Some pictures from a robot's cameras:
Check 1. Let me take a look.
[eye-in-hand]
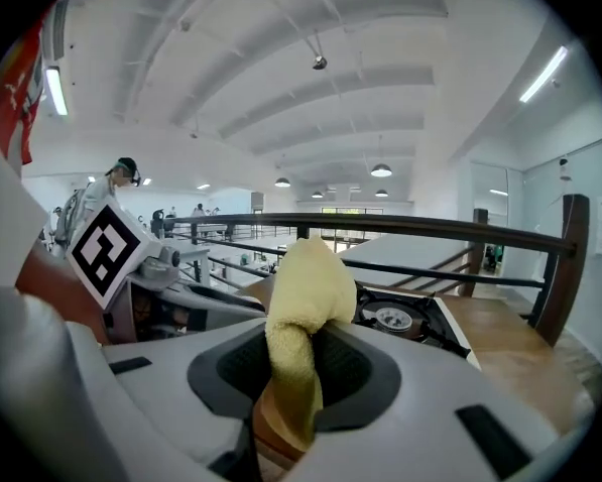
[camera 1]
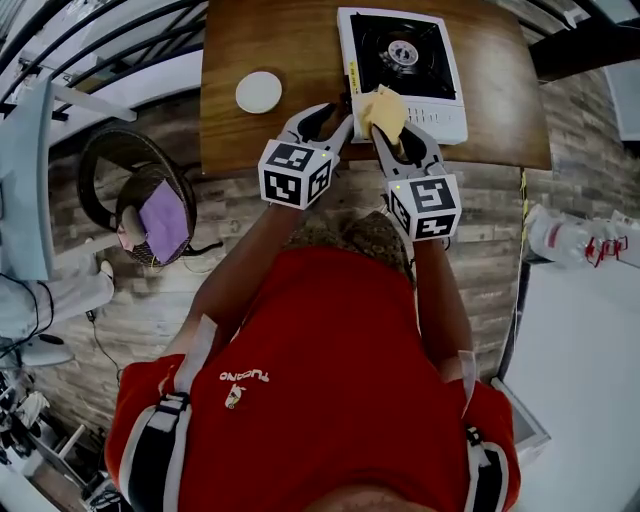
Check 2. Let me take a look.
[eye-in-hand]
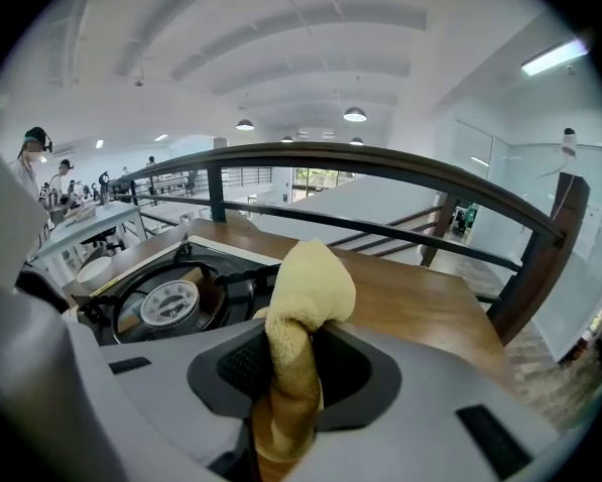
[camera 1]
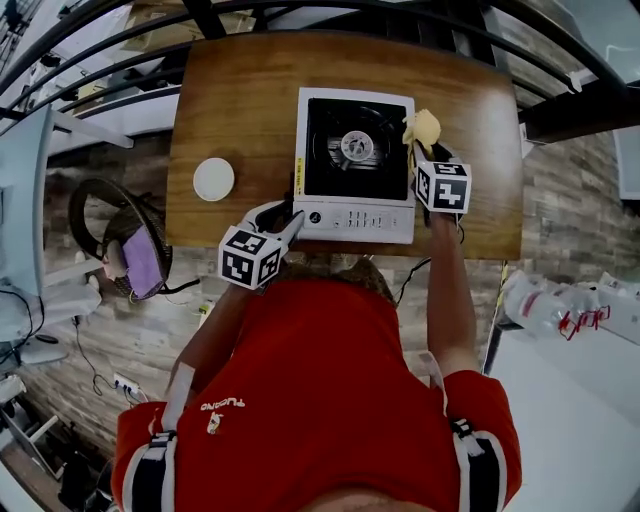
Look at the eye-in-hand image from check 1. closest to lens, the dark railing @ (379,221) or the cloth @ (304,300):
The cloth.
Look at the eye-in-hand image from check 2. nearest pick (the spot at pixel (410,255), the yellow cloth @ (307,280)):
The yellow cloth @ (307,280).
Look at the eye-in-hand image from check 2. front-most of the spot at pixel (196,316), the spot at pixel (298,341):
The spot at pixel (298,341).
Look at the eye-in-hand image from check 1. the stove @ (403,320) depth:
0.23 m.
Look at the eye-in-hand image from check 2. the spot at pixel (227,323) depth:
0.12 m.
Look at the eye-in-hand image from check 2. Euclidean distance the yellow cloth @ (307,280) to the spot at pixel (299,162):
0.44 m.
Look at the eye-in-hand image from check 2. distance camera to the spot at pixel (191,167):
0.60 m.
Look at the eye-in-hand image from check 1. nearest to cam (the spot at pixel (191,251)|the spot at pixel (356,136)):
The spot at pixel (191,251).
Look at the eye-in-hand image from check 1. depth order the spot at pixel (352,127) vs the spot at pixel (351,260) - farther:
The spot at pixel (352,127).
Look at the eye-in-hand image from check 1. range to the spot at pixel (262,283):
0.57 m.
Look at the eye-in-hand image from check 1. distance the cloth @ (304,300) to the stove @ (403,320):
0.26 m.
